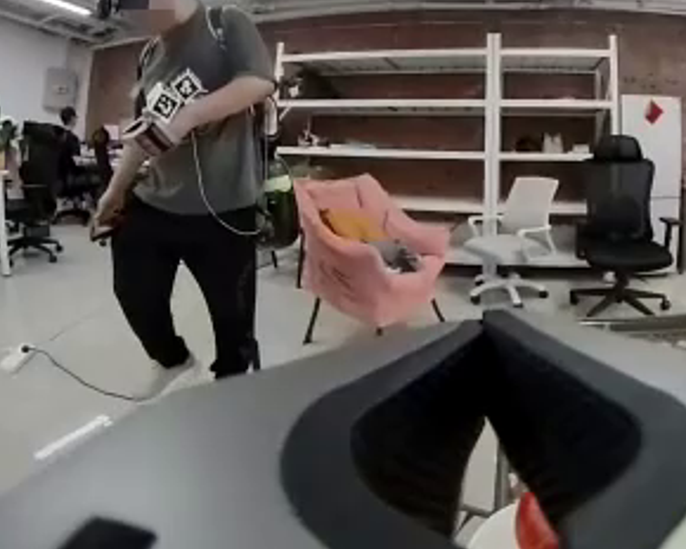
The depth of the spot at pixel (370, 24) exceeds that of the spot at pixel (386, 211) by 0.9 m.
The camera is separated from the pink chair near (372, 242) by 1.6 m.
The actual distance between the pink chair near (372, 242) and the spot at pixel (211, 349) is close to 0.9 m.
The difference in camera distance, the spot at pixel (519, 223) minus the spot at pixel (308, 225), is 0.4 m.
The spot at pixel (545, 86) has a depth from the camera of 2.3 m.
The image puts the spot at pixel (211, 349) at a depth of 1.8 m.
